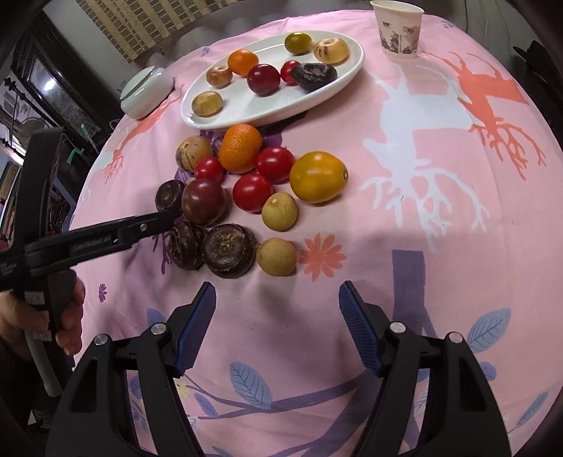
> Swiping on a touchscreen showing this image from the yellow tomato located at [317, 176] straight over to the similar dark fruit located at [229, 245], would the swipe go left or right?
left
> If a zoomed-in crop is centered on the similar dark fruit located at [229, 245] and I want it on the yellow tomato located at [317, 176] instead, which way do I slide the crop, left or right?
right
